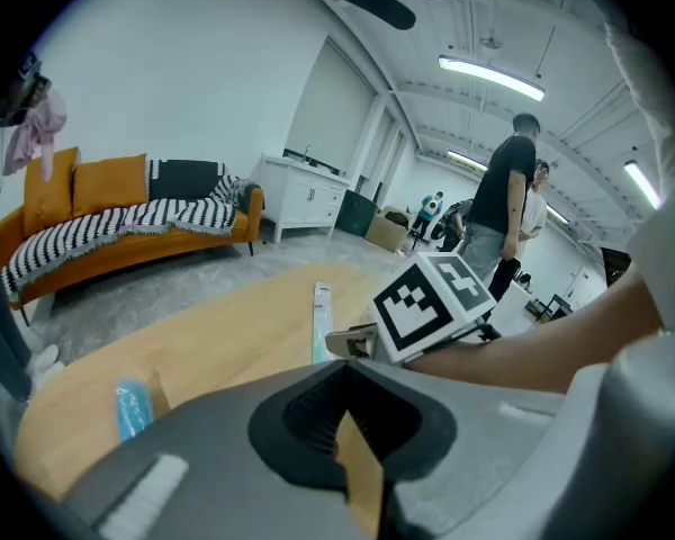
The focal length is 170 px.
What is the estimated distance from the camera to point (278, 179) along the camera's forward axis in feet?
4.779

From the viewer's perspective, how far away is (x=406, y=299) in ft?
0.412

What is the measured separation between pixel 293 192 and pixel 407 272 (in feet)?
5.386

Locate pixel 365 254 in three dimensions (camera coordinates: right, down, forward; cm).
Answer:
(36.0, -20.0, 220.8)

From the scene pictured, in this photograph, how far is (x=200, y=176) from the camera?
1087 mm

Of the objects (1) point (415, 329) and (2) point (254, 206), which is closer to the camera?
(1) point (415, 329)

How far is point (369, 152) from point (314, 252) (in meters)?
2.742

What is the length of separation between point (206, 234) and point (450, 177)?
5722mm

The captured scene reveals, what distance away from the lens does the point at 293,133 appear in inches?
68.71

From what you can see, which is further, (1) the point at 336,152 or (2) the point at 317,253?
(1) the point at 336,152

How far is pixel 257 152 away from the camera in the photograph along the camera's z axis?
4.700ft

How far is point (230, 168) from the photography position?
1.316 m

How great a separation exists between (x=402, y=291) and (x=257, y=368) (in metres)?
0.229

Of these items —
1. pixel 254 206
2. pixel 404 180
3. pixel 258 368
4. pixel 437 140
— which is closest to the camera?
pixel 258 368

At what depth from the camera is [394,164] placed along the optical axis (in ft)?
12.988

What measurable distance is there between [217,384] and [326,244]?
197.0 centimetres

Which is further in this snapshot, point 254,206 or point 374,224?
point 374,224

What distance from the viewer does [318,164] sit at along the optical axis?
2351 mm

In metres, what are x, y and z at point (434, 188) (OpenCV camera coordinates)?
(2.845, -2.446, 4.376)

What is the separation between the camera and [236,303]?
12.15 inches

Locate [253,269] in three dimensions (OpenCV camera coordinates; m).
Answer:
(-0.618, -0.008, 1.191)

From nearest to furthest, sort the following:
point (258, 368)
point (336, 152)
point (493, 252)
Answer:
point (258, 368), point (493, 252), point (336, 152)

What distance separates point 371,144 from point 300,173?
8.176 ft
